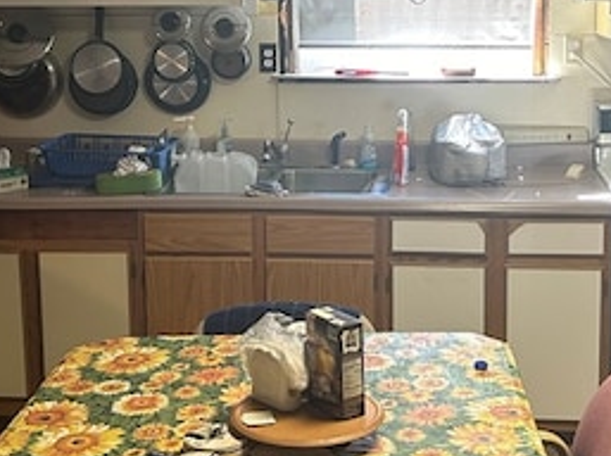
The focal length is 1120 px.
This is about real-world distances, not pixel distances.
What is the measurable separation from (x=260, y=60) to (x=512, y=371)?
1.96 m

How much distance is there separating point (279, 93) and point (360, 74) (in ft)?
1.01

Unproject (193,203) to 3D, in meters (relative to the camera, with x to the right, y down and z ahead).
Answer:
(-0.36, -0.08, 3.67)

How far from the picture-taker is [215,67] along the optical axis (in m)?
4.07

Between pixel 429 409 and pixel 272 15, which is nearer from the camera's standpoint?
pixel 429 409

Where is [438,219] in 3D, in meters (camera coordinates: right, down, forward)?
(0.42, -0.03, 3.58)

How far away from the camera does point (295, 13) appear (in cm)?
404

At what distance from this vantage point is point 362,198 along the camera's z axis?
3.60 m

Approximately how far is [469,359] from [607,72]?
1.79 m

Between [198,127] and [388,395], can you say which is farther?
[198,127]

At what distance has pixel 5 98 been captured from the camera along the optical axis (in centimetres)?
413

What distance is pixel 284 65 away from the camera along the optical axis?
4.06 m

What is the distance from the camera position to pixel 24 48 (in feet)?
13.3

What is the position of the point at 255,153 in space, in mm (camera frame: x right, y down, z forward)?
(-182, -276, 4111)

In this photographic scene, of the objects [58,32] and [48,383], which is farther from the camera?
[58,32]

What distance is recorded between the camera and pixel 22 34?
160 inches

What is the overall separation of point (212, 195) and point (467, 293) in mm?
886

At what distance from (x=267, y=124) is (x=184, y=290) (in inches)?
28.6

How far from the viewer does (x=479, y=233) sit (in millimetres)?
3580

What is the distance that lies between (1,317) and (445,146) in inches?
62.9

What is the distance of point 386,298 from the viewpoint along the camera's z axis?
3.67 m
